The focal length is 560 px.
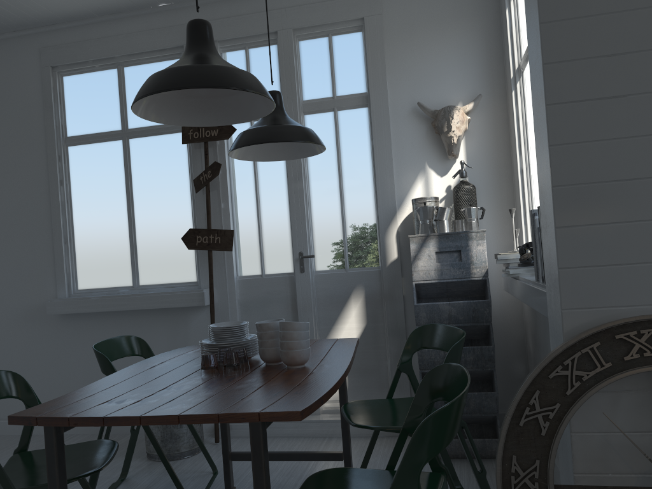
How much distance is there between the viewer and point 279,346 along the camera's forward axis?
2671 mm

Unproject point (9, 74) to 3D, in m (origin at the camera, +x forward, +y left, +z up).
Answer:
(5.18, 2.91, 1.65)

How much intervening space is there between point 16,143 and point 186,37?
3.40 m

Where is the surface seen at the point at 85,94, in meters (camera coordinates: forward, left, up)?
(5.09, 2.17, 1.45)

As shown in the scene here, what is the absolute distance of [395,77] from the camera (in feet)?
14.7

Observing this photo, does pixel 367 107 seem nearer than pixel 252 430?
No

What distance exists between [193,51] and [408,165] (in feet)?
7.60

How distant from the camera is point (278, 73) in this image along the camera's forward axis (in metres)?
4.73

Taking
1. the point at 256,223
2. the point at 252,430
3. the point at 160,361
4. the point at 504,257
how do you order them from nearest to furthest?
the point at 252,430 < the point at 160,361 < the point at 504,257 < the point at 256,223

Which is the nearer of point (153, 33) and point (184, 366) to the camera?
point (184, 366)

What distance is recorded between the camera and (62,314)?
509 cm

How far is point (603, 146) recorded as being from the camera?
2.00 m

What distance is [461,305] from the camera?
3.70 metres

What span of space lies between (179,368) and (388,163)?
2469mm

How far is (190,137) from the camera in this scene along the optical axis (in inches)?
184

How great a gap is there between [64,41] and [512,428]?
196 inches

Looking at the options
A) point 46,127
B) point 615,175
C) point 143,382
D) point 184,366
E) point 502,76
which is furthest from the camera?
point 46,127

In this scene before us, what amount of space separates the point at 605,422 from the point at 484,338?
1.95 metres

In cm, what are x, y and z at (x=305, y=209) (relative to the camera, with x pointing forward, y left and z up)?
(462, 17, 37)

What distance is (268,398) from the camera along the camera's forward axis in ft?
6.62

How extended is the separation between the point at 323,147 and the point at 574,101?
2023mm

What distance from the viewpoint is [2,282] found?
521 cm

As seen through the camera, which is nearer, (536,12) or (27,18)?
(536,12)
